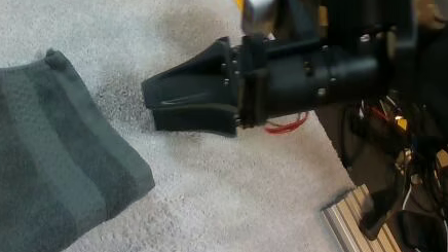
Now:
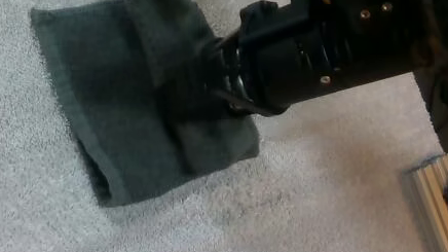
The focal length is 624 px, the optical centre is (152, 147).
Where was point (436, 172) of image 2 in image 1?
[349, 205]
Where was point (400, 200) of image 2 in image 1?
[320, 236]
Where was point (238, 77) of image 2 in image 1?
moved
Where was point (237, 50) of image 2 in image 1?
moved
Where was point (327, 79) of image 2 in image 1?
moved
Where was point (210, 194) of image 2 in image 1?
out of view
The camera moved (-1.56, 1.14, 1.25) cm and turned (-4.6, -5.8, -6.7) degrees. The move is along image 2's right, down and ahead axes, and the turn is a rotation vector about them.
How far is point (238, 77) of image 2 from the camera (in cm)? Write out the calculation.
Same point in image 1: it moved, so can't triangulate
Depth by eye ≈ 39.4 cm
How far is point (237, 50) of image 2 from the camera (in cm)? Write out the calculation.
Same point in image 1: it moved, so can't triangulate
Depth by eye ≈ 39.2 cm
